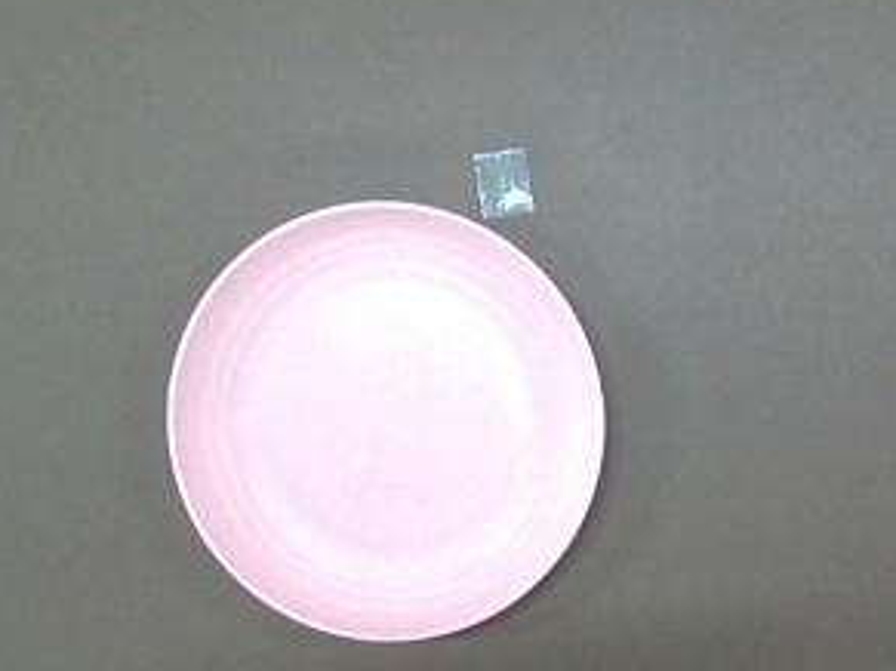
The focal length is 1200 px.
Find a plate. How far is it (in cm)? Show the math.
Pixel: (386, 383)
Edge pixels: (230, 265), (541, 576)
Apparent span = sqrt((541 - 230)^2 + (576 - 265)^2) = 440 px
Physical span: about 19.7 cm
Distance = focal length * physical span / apparent span = 1200 * 19.7 / 440 = 53.7 cm
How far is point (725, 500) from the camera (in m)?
0.56
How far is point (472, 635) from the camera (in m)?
0.57
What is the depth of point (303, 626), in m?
0.57
